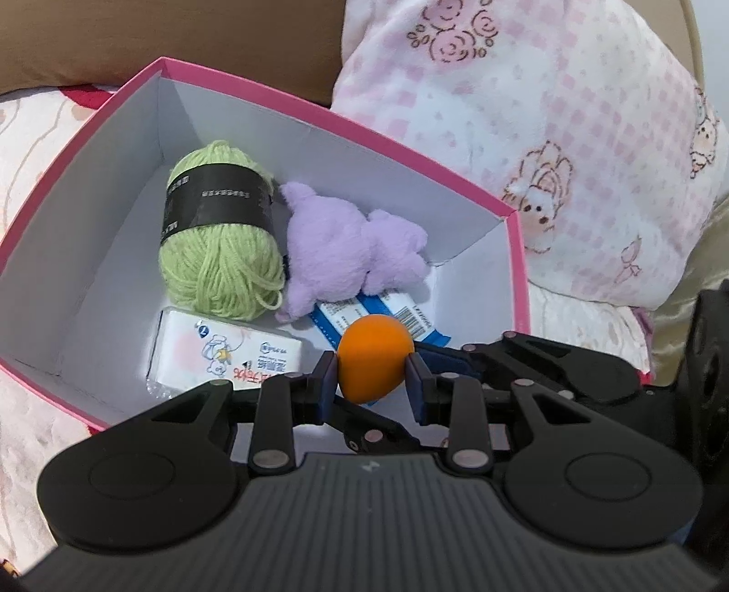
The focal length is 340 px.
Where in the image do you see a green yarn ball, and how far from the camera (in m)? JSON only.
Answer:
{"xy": [224, 237], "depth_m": 0.175}

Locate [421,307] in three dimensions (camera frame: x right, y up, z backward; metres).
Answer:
(0.048, -0.024, -0.300)

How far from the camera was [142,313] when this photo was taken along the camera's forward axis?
0.198m

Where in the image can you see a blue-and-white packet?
(389,309)

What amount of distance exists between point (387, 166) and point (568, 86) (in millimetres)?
209

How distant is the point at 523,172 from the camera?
274 mm

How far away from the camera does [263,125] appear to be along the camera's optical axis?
207 millimetres

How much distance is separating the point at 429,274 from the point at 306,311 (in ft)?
0.458

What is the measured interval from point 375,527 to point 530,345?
0.501 feet

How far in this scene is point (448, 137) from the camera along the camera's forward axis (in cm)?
24.9

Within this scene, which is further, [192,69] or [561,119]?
[561,119]

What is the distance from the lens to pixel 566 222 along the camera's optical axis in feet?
1.055

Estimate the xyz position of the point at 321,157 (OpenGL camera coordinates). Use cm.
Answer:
(-3.2, 8.6, -22.6)

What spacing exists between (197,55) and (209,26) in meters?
0.032

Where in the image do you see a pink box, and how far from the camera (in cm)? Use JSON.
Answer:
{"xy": [318, 120], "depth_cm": 20.1}

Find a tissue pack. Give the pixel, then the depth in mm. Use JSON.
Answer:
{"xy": [218, 355], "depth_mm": 165}

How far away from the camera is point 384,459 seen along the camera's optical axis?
6.1cm

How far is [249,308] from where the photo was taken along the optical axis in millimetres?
192

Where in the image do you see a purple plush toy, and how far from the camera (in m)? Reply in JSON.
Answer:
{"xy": [351, 251], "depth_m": 0.225}

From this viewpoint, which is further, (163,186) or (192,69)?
(163,186)

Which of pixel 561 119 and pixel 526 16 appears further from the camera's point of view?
pixel 561 119

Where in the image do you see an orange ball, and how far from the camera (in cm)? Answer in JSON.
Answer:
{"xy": [375, 357], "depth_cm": 15.0}

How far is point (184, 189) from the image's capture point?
180 mm
